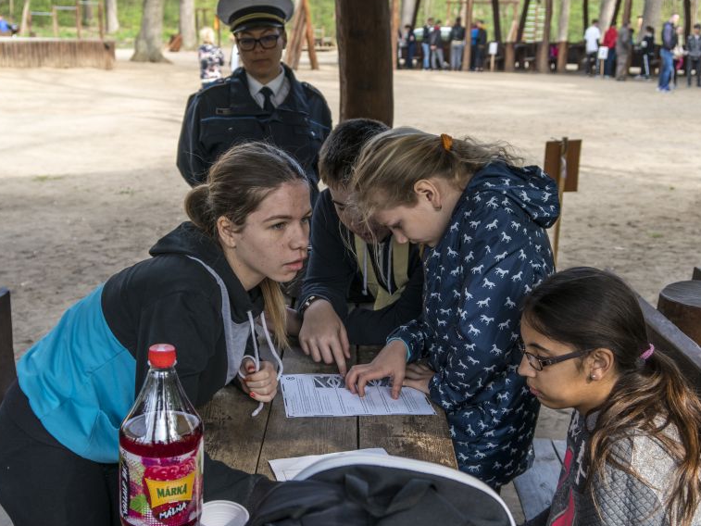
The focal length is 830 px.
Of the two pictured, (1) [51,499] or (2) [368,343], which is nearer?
(1) [51,499]

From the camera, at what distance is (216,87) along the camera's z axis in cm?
411

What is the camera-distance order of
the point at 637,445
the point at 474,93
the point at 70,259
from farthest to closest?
1. the point at 474,93
2. the point at 70,259
3. the point at 637,445

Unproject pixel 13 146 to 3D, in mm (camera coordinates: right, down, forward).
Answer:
(-4780, -1648, 11715)

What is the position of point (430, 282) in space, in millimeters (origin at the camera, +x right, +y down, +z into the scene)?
(225, 56, 2347)

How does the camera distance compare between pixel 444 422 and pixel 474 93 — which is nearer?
pixel 444 422

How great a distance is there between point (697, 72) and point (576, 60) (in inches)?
252

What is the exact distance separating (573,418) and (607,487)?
43 cm

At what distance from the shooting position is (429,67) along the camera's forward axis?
3002cm

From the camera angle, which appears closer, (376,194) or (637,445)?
(637,445)

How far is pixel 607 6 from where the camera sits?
40781 millimetres

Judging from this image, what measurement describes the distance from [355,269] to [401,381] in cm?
79

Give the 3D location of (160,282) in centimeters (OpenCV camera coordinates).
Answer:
(-39, 4, 168)

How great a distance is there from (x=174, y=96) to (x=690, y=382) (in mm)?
17564

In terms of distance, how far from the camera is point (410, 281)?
9.33 feet

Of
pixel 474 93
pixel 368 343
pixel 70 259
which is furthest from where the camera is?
pixel 474 93

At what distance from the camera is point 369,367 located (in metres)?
2.25

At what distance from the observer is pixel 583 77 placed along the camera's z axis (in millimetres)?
27589

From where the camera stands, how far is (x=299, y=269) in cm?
195

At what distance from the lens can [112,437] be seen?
5.75 feet

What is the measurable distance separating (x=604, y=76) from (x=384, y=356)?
27.2m

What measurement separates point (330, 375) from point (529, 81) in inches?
941

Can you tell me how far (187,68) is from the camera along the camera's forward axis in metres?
26.2
